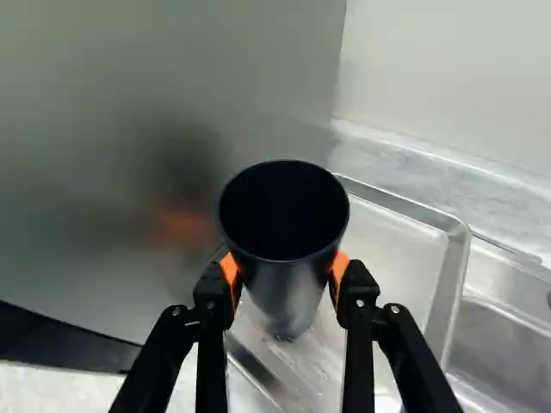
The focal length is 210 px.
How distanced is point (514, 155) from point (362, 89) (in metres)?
0.220

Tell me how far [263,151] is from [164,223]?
105 millimetres

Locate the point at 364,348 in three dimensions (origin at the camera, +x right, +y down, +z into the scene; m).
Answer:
(0.039, 0.065, 0.099)

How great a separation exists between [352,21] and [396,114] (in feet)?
0.453

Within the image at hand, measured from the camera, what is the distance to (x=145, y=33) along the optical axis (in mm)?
90

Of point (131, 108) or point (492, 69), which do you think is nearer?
point (131, 108)

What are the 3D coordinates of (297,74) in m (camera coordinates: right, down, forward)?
(0.014, -0.128, 0.188)

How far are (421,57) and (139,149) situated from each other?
0.331 metres

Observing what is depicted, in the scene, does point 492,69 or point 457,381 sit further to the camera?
point 457,381

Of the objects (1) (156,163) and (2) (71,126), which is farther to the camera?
(1) (156,163)

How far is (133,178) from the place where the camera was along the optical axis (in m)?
0.110

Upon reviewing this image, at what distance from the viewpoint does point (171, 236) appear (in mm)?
150

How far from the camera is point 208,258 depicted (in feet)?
0.654

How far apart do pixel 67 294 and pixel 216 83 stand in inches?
5.74

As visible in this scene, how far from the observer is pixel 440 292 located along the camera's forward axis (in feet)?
0.809

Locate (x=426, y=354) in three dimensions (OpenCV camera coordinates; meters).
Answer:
(0.067, 0.065, 0.094)

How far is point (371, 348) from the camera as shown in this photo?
0.098 m

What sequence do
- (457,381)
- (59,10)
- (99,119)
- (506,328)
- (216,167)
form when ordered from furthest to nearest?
(457,381), (506,328), (216,167), (99,119), (59,10)

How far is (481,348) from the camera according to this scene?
0.954 feet

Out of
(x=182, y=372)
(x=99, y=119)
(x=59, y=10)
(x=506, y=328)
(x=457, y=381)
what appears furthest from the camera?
(x=457, y=381)

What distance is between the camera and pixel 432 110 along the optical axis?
0.281m

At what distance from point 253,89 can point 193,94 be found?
0.052 m

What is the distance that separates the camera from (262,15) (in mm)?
132
